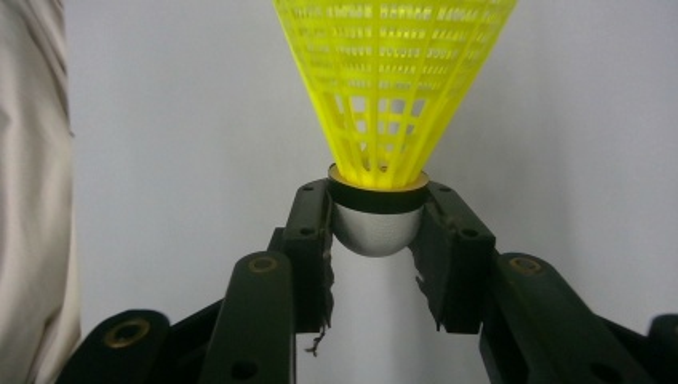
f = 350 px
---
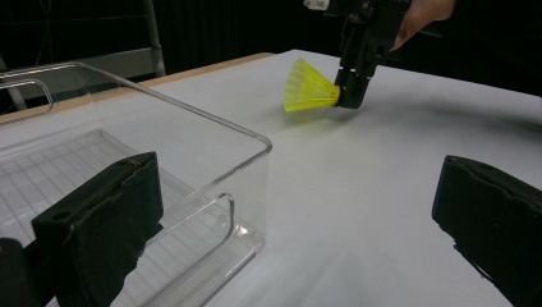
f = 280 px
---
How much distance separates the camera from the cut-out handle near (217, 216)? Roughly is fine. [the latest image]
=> The distance between the lens and the cut-out handle near (217, 216) is 142 millimetres.
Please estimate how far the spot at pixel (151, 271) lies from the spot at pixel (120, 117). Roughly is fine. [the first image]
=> The 3D distance between the spot at pixel (151, 271) and the spot at pixel (120, 117) comes to 89 millimetres.
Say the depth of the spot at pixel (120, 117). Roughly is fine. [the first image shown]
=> The camera depth at the spot at pixel (120, 117) is 197 millimetres.
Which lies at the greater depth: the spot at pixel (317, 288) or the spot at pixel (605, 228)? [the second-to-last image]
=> Of the two, the spot at pixel (317, 288) and the spot at pixel (605, 228), the farther is the spot at pixel (605, 228).
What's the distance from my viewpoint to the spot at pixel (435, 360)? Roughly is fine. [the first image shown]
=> The spot at pixel (435, 360) is at a depth of 173 millimetres.
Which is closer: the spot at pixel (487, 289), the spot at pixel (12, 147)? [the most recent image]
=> Between the spot at pixel (12, 147) and the spot at pixel (487, 289), the nearer to the camera turns out to be the spot at pixel (487, 289).
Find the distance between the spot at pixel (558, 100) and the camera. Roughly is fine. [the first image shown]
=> The spot at pixel (558, 100) has a depth from the camera of 175 millimetres.
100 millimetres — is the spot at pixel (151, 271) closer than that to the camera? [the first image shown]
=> no
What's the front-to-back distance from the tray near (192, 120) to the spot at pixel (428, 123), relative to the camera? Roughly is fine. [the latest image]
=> The spot at pixel (428, 123) is more remote from the camera than the tray near (192, 120) by 178 millimetres.
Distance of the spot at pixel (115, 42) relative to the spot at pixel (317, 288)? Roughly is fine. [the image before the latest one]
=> The 3D distance between the spot at pixel (317, 288) and the spot at pixel (115, 42) comes to 207 millimetres.
